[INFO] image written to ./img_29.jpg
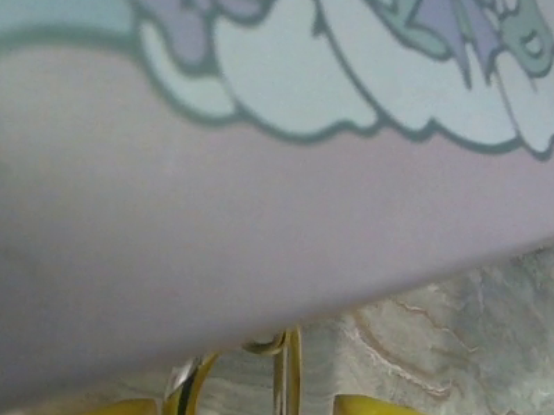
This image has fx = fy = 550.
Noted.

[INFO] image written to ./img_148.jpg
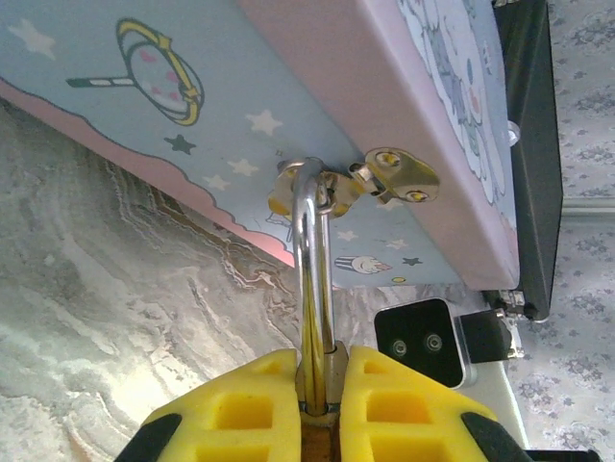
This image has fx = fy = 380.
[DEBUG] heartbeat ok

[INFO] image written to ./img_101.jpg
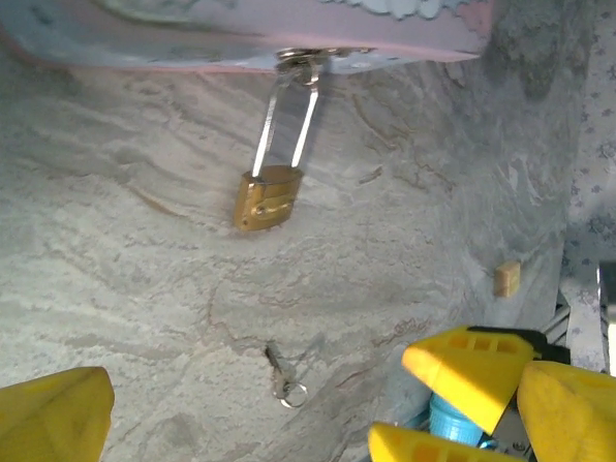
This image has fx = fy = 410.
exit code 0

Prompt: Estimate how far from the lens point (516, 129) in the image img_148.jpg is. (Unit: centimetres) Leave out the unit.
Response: 25.4

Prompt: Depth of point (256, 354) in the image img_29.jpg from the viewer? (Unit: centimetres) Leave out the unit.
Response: 12.4

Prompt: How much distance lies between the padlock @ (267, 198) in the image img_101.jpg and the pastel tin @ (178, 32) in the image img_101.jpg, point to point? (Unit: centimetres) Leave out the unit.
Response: 9.7

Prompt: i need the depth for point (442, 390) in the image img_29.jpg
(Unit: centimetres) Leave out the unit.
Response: 17.3

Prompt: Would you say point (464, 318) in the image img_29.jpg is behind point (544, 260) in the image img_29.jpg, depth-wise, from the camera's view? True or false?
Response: false

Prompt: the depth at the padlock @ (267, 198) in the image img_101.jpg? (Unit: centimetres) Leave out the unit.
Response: 17.5

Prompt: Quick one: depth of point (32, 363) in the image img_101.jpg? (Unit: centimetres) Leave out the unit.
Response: 13.5

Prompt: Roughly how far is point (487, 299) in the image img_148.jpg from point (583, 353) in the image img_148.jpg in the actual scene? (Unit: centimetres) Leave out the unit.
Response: 32.2

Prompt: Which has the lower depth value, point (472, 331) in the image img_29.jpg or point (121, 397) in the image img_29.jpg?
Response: point (121, 397) in the image img_29.jpg

